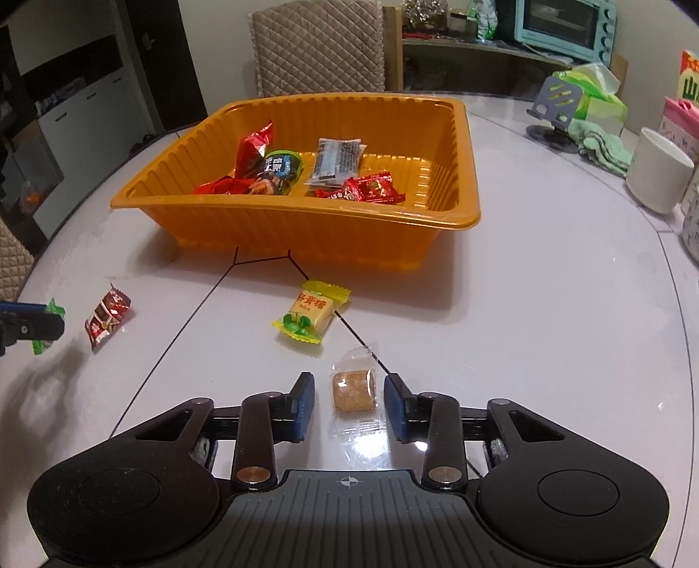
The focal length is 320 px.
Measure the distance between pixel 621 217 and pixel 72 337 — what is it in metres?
0.566

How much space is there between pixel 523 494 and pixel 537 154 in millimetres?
420

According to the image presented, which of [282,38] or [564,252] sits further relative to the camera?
[282,38]

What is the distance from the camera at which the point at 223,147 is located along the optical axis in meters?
0.321

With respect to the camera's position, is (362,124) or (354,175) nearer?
(354,175)

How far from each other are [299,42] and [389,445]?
1139mm

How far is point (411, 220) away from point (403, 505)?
138 millimetres

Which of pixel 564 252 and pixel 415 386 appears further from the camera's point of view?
pixel 564 252

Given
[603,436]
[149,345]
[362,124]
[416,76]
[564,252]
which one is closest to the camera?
[603,436]

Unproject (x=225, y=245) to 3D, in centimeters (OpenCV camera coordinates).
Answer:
(-10.4, -4.8, 25.8)

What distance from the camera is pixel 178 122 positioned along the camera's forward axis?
246.0cm

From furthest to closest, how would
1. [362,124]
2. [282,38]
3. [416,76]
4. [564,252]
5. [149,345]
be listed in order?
[416,76] → [282,38] → [362,124] → [564,252] → [149,345]

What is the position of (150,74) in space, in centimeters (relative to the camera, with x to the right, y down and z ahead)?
(-182.0, -208.6, 201.2)

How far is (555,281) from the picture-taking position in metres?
0.212

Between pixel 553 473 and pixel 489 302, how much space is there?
16.8cm

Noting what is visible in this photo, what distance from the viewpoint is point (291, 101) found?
1.014 ft

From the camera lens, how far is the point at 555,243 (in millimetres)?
236

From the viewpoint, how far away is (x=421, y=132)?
0.300 meters

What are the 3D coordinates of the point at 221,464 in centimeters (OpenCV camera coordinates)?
(-6.9, 8.8, 15.1)

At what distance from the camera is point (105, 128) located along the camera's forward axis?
69.09 inches

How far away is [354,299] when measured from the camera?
0.217 metres

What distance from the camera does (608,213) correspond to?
0.260 metres

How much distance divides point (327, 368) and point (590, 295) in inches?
8.00
